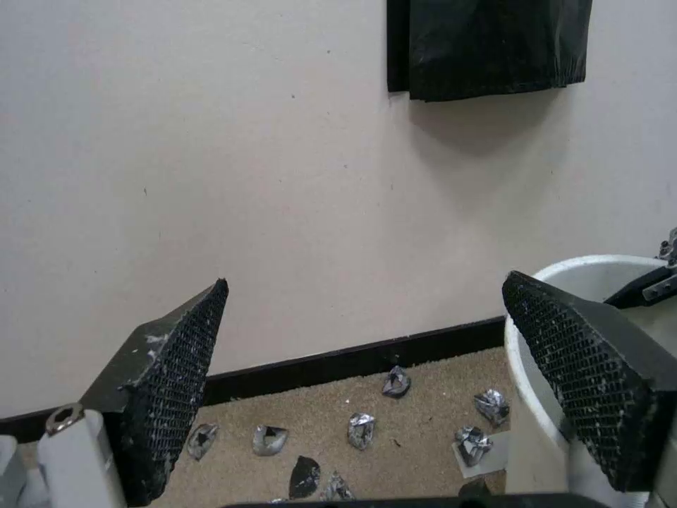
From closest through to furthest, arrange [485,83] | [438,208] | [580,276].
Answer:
[580,276]
[485,83]
[438,208]

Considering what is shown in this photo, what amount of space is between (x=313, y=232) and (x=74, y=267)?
1.384 feet

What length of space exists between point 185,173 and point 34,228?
0.855ft

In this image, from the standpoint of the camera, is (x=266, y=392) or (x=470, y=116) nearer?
(x=470, y=116)

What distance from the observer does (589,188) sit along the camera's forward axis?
2.015 feet

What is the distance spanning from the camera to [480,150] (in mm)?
583

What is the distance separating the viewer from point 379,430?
613 millimetres

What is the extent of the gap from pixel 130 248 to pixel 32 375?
30.8 cm

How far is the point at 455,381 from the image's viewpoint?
0.669m

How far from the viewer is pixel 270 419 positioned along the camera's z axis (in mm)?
670

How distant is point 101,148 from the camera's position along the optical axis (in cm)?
53.5

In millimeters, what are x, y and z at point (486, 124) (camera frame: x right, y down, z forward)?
(248, -166, 569)

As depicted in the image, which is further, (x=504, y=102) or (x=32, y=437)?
(x=32, y=437)

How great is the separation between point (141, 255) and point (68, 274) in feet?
0.438

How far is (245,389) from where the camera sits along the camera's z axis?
712mm

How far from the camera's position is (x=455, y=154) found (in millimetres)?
583

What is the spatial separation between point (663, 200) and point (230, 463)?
2.863ft

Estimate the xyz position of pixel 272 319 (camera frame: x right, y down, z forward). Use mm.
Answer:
(-125, 91, 668)

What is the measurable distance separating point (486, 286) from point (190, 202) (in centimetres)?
56.1

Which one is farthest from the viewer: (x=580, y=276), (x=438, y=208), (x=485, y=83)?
(x=438, y=208)

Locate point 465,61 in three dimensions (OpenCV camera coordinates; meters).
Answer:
(0.180, -0.205, 0.476)

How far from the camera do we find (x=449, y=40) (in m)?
0.472
